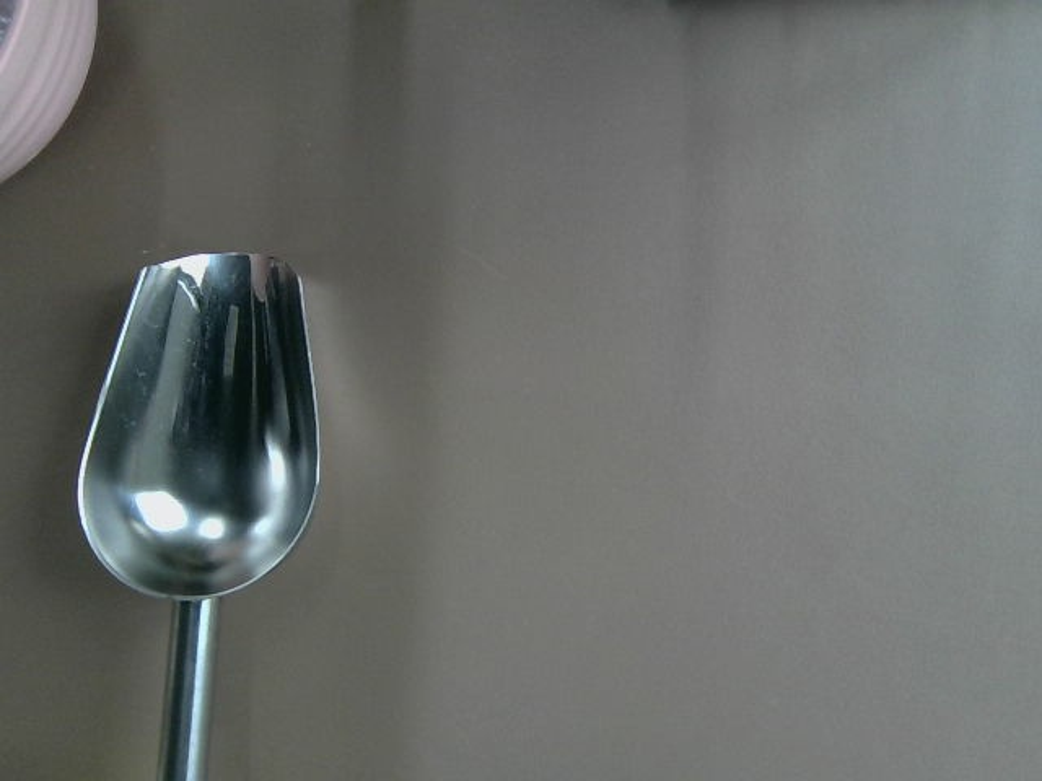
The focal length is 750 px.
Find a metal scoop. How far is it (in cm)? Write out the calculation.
Location: (197, 423)
Edge pixels: (78, 480), (295, 542)
Size in the image = sqrt((295 - 78)**2 + (542 - 480)**2) = 226 px
Real size ~ 9.0 cm
Depth = focal length * real size / size in the image = 750 * 9.0 / 226 = 29.9 cm
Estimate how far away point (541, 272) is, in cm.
33.8
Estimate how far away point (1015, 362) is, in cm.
33.3
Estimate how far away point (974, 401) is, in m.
0.33
